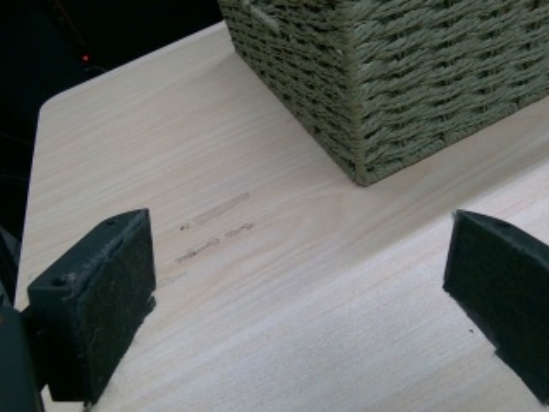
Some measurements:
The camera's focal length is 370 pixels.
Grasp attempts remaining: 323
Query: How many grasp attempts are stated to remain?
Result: 323 grasp attempts
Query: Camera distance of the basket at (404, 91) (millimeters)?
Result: 197
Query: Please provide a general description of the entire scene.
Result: A pale wooden surface with a visible grain and some faint dark markings fills most of the view, and a green woven basket rests on it towards the upper right. Two dark gripper fingers extend into the picture from the lower left and lower right. The area beyond the surface at the upper left is very dark, with a small red light visible.
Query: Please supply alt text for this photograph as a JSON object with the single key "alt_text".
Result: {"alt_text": "Two dark gripper fingers above a pale wooden tabletop, with a green woven basket behind them"}
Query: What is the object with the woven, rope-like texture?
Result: It is a green basket.
